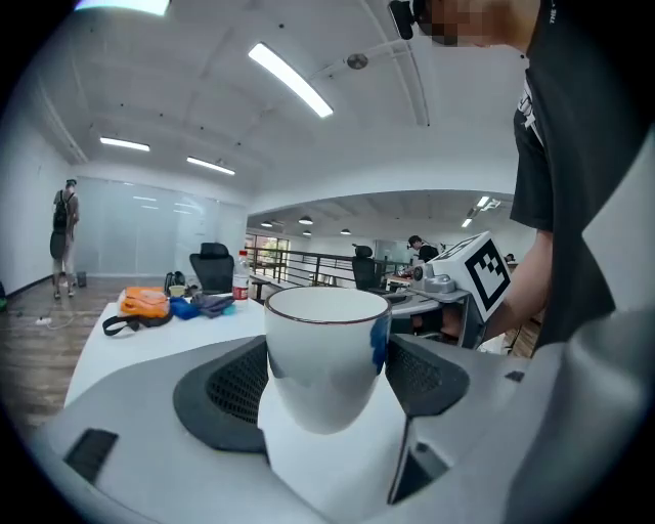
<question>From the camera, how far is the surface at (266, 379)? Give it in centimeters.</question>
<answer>7.3</answer>
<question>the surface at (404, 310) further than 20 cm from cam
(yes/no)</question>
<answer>no</answer>
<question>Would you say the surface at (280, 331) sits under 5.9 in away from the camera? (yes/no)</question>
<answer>yes</answer>
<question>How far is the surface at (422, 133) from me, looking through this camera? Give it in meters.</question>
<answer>1.967</answer>
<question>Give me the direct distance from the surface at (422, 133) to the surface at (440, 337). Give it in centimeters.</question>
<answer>330.5</answer>
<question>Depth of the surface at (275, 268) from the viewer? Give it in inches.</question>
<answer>184.3</answer>
